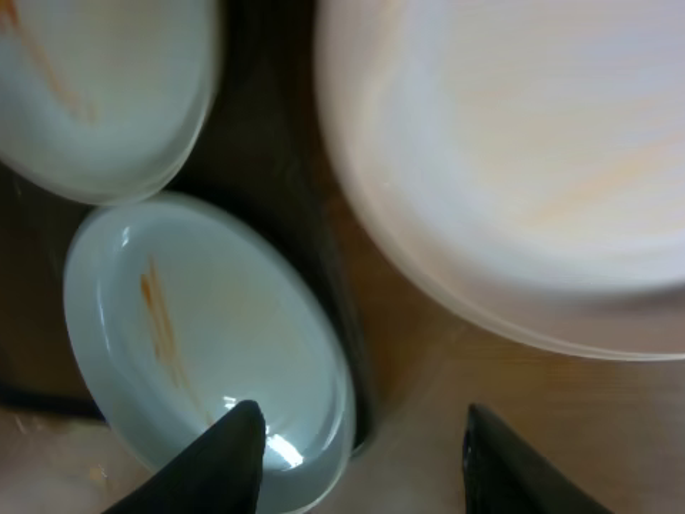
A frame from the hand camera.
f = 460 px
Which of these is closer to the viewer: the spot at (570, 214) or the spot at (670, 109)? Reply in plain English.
The nearer to the camera, of the spot at (570, 214) and the spot at (670, 109), is the spot at (670, 109).

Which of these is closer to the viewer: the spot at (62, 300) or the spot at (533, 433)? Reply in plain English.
The nearer to the camera, of the spot at (62, 300) and the spot at (533, 433), is the spot at (533, 433).

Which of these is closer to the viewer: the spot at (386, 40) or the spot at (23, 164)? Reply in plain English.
The nearer to the camera, of the spot at (386, 40) and the spot at (23, 164), is the spot at (386, 40).

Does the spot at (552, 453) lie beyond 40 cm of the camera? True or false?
False

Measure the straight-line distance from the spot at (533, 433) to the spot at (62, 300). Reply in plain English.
The direct distance between the spot at (533, 433) and the spot at (62, 300) works out to 31.9 cm.

